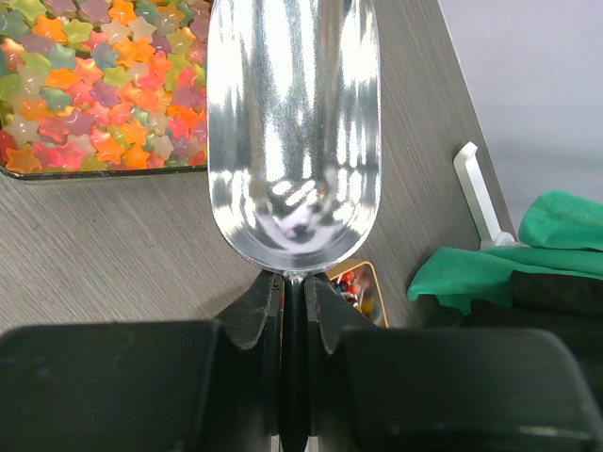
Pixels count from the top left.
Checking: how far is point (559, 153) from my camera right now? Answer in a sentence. I'd say 51.7 cm.
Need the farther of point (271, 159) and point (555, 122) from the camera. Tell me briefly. Probably point (555, 122).
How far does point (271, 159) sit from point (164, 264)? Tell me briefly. Best guess: 24.3 cm.
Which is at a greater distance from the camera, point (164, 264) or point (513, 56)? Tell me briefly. point (513, 56)
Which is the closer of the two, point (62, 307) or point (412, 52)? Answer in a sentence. That's point (62, 307).
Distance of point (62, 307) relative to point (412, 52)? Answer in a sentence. It comes to 49.6 cm.
